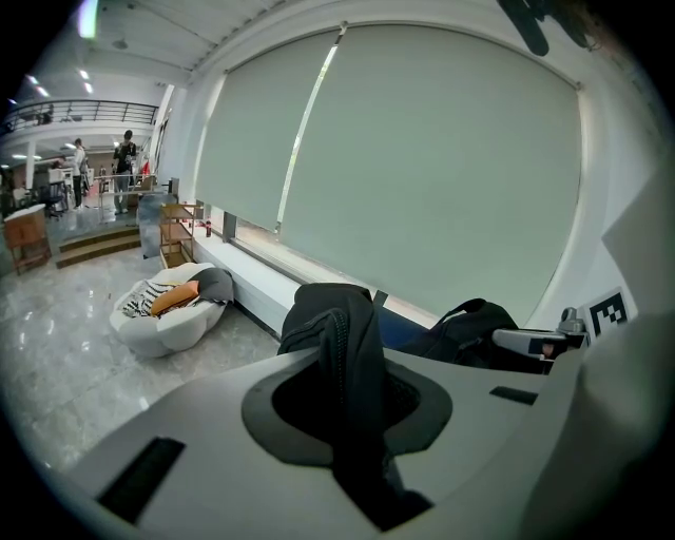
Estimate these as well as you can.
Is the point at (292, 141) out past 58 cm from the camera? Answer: yep
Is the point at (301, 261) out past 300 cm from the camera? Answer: nope
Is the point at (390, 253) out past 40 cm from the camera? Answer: yep
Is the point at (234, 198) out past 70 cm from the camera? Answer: yep
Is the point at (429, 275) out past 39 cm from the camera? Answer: yep
